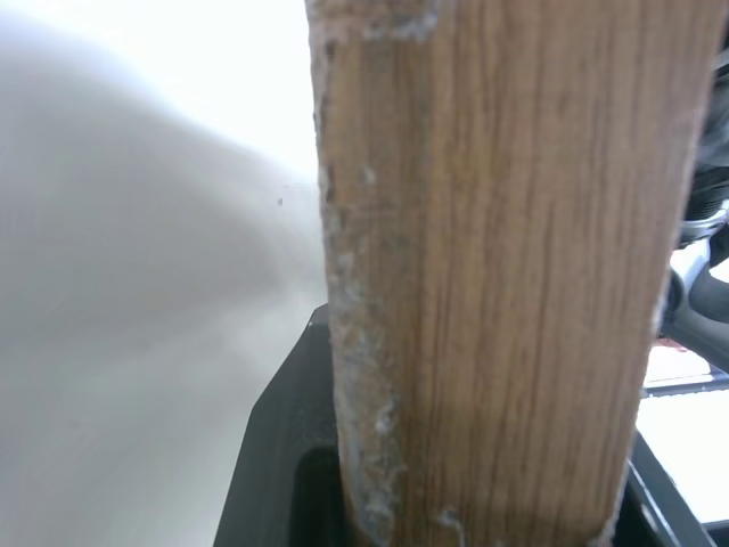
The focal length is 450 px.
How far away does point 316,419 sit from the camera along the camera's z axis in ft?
0.203

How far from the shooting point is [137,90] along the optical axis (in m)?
0.138

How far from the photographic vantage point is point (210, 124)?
6.45 inches

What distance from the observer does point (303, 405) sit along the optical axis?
0.210 ft

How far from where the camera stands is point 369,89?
0.040 metres

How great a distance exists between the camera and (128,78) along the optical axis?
0.136 m

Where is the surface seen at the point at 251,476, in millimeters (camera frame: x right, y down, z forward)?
(-14, 26, 57)

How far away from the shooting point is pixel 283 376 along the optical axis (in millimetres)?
70

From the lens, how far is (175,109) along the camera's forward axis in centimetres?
15.1

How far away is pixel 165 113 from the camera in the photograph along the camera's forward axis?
147 millimetres

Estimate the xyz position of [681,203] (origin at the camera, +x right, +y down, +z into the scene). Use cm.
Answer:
(3.1, -0.7, 4.3)
